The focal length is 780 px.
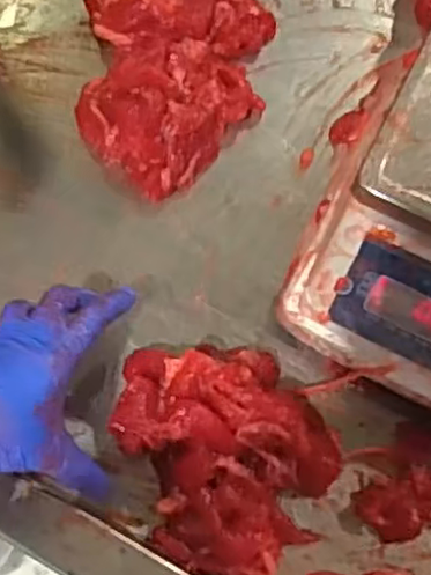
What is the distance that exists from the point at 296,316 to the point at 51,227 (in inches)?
8.31

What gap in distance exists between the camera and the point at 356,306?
1.721 feet

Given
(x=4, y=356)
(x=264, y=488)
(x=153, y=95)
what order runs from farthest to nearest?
(x=153, y=95), (x=264, y=488), (x=4, y=356)

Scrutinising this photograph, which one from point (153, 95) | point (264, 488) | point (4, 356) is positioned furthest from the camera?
point (153, 95)

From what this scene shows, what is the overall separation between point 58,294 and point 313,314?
174 millimetres

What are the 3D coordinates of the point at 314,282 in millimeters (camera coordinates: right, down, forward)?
(67, -3, 530)

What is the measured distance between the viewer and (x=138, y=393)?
0.527 m

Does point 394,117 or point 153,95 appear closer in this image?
point 394,117

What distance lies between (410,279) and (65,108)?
0.328 metres

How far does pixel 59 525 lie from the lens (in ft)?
1.640

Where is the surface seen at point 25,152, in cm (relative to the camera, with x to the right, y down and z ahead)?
(-15.6, -11.1, 63.7)

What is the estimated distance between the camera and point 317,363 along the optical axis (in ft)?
1.933

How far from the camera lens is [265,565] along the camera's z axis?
1.683 ft

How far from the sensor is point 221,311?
58.4 cm

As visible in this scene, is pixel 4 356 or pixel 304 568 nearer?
pixel 4 356

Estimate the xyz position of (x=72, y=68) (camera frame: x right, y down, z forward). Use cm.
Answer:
(-12.4, -18.9, 67.1)

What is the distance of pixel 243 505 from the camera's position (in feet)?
1.713

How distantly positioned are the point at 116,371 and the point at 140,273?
8.0 cm

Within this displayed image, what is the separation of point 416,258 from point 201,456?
18.6cm

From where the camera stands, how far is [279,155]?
64.6 cm

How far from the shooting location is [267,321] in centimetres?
58.4

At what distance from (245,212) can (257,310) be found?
0.285 ft
